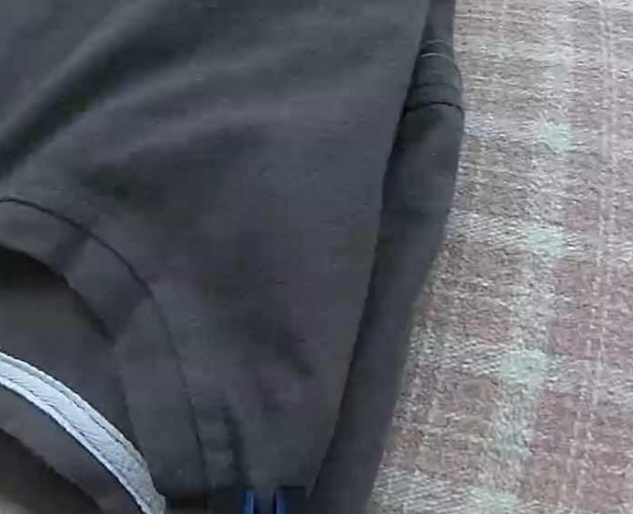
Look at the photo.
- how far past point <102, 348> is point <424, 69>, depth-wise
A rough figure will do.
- ~27 millimeters
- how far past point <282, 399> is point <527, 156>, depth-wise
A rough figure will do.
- ~38 millimeters
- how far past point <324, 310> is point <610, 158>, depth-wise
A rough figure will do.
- ~26 millimeters
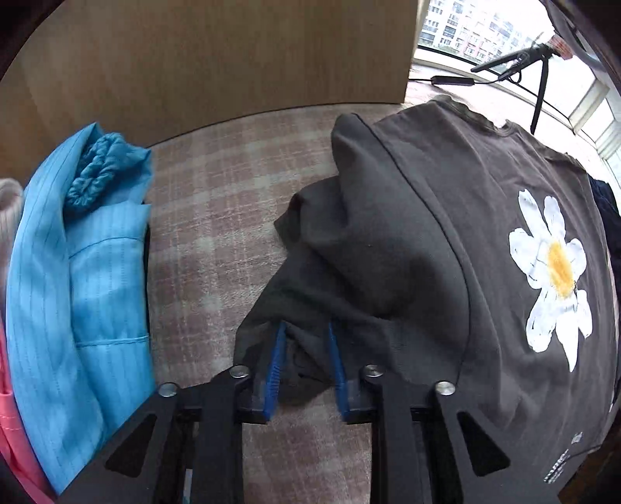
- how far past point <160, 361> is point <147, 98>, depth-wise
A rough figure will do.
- ~23 millimeters
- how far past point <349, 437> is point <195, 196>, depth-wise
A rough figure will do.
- ~44 millimeters
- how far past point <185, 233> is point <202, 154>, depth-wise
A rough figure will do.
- ~22 millimeters
